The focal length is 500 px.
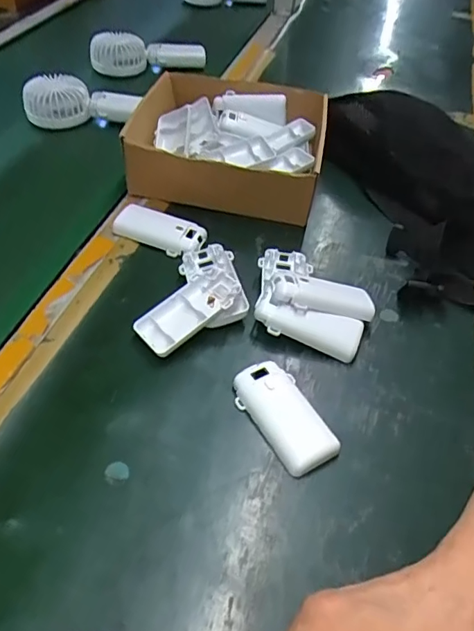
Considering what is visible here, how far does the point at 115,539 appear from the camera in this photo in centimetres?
32.1

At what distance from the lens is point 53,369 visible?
40.5cm

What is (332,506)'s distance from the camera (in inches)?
13.49

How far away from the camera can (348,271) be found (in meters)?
0.51

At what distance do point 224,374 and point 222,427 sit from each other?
50 mm

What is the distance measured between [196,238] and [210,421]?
0.20 m

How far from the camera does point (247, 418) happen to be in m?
0.39

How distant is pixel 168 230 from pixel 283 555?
0.33 m

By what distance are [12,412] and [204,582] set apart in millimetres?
189

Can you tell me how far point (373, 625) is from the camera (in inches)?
7.90

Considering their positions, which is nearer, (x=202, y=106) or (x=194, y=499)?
(x=194, y=499)

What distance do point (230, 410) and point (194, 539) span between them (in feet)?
0.34

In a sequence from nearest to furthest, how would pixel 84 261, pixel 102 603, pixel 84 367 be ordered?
1. pixel 102 603
2. pixel 84 367
3. pixel 84 261

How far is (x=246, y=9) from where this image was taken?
121.5 centimetres

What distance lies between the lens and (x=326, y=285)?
0.46 metres

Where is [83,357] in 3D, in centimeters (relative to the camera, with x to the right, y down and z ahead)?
(-12.8, 3.5, 41.7)

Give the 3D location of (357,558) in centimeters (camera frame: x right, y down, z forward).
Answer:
(7.8, 15.7, 32.2)

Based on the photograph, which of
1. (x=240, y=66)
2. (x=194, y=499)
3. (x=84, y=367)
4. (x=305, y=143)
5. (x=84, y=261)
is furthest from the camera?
(x=240, y=66)

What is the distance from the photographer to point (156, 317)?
1.427ft

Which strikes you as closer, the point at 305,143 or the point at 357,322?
the point at 357,322

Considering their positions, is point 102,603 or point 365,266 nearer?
point 102,603

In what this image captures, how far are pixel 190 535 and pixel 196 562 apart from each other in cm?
1.7

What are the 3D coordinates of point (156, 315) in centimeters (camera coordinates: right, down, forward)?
(-7.0, 0.0, 43.6)
